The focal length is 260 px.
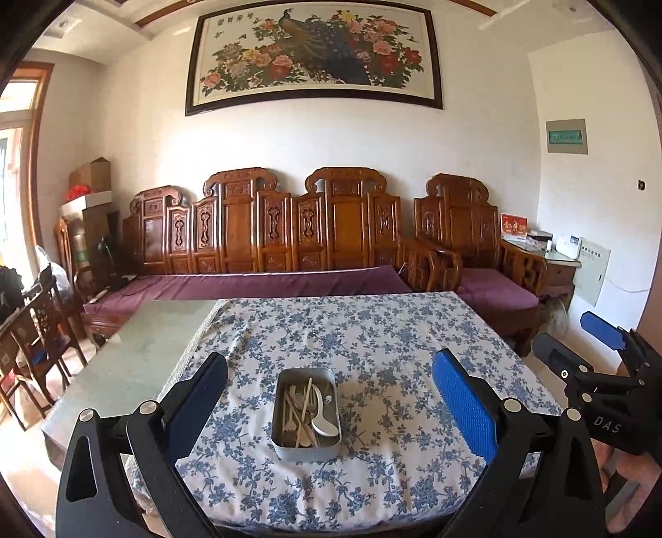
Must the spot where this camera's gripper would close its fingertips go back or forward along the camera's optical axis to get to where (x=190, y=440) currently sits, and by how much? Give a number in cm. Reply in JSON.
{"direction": "back", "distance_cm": 5.9}

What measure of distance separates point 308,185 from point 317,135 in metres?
0.35

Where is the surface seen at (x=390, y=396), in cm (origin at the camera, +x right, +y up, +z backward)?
(13.6, -26.1, -52.5)

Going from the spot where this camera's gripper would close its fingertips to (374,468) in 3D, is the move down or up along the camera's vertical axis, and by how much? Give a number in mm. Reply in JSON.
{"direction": "down", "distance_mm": 296}

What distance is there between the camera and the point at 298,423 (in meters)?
0.45

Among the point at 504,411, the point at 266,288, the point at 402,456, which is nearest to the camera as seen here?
the point at 504,411

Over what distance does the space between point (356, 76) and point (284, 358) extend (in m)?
1.72

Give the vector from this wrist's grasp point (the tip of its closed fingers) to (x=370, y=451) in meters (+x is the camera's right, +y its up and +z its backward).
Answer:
(0.073, -0.281, -0.263)

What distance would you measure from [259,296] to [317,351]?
2.229 feet

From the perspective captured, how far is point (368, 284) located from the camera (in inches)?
53.55

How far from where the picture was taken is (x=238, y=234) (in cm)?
157.4

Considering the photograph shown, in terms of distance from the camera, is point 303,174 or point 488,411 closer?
point 488,411

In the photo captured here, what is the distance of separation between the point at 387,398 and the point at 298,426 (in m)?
0.21

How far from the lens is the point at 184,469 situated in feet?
1.03

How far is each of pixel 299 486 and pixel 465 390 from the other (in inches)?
15.76

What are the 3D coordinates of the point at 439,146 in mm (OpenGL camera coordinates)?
(762, 951, -1491)

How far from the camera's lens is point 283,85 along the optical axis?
1300 mm

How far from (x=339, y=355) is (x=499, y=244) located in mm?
1601

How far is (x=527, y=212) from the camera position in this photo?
5.390 ft

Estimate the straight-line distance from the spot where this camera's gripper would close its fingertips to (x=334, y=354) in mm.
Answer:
565

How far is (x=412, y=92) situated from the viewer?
132.9 centimetres

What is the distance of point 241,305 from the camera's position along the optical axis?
92.6 centimetres

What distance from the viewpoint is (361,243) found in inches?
63.30

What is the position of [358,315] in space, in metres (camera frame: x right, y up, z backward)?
(0.094, -0.118, -0.867)

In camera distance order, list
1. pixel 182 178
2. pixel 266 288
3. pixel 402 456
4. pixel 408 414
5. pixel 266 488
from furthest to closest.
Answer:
pixel 182 178, pixel 266 288, pixel 408 414, pixel 402 456, pixel 266 488

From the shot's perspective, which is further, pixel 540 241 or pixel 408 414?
pixel 540 241

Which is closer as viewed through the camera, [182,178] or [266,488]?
[266,488]
